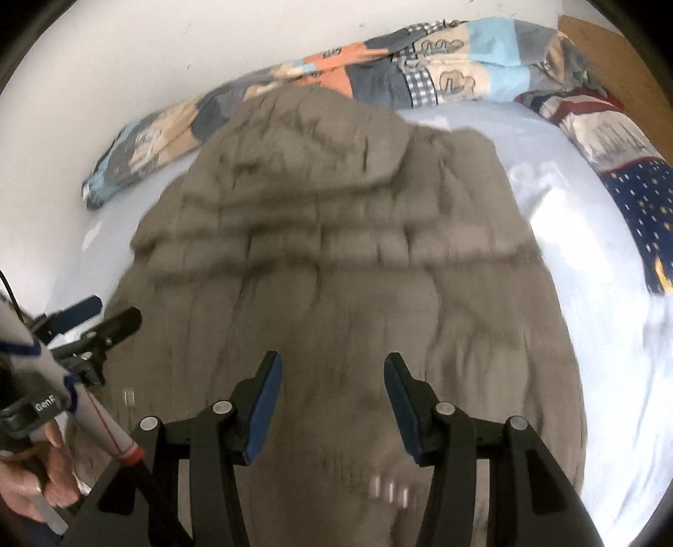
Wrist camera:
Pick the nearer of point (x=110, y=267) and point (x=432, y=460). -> Point (x=432, y=460).
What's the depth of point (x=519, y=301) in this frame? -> About 6.0 inches.
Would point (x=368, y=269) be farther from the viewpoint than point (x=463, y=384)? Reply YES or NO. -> YES.
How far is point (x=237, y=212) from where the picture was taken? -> About 8.9 inches.
